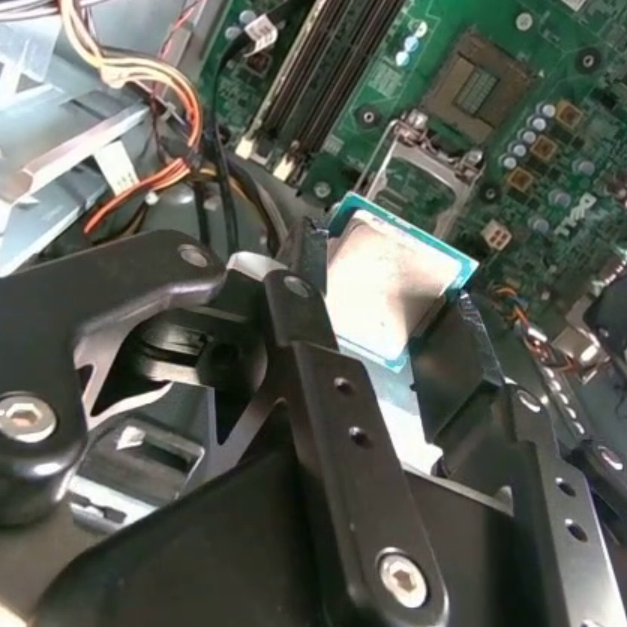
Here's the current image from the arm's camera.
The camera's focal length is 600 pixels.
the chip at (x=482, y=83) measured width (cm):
4
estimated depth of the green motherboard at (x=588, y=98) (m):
0.29
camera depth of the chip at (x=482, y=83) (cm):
28
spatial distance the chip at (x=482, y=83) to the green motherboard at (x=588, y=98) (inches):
2
